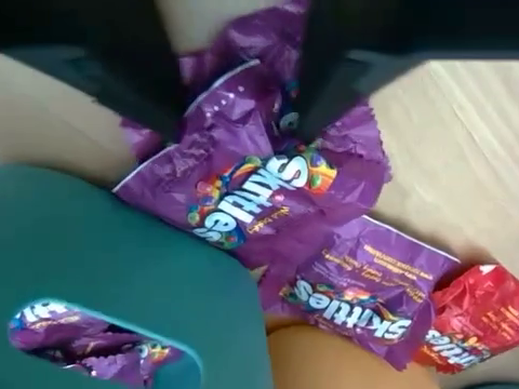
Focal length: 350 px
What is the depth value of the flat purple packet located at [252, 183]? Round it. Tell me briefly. Its depth is about 4 inches.
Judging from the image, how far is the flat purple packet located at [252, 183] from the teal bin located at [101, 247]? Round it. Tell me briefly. 2 inches
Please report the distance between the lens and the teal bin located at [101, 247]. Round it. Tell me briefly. Close to 4 inches.
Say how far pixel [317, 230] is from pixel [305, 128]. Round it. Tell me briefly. Around 2 inches, point to point.
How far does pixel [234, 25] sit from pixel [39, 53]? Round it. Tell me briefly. Roughly 2 inches.
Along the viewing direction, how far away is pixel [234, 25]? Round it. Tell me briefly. Maybe 4 inches.
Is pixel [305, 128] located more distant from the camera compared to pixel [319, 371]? No
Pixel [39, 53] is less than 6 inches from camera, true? Yes
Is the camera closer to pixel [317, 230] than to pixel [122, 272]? No
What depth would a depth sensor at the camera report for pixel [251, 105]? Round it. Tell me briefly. The depth is 4 inches.
